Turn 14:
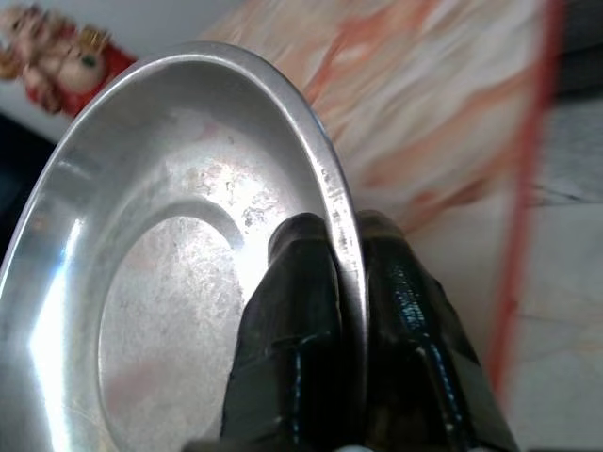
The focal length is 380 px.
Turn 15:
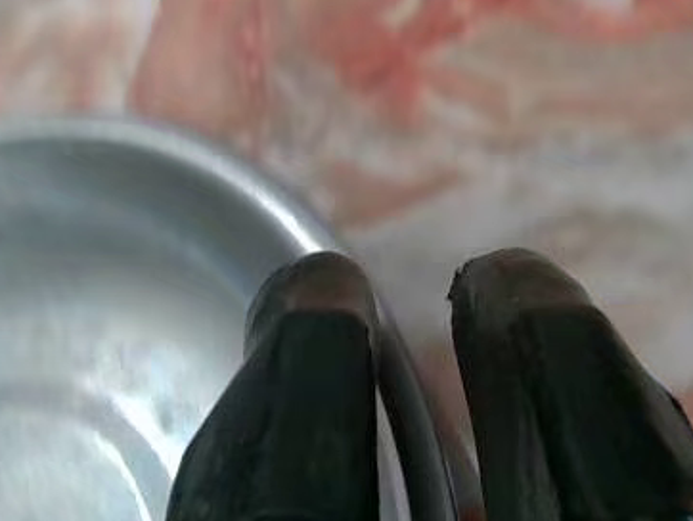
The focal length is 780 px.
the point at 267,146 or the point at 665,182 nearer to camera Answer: Should be the point at 665,182.
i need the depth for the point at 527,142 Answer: Its depth is about 16.6 centimetres.
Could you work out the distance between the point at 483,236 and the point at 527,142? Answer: Around 2.5 centimetres.
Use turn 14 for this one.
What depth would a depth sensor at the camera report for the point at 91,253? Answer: Estimated at 18.8 centimetres.
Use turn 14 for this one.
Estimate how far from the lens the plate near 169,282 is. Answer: The plate near 169,282 sits about 14.7 centimetres away.
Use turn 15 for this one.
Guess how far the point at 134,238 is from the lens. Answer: 16.6 centimetres.
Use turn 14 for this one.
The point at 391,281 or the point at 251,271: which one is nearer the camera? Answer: Should be the point at 391,281.
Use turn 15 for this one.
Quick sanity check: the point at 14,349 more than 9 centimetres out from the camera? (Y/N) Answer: Y
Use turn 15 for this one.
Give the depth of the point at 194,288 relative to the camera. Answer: Roughly 15.7 centimetres from the viewpoint.
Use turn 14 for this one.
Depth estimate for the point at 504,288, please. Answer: 11.8 centimetres from the camera.
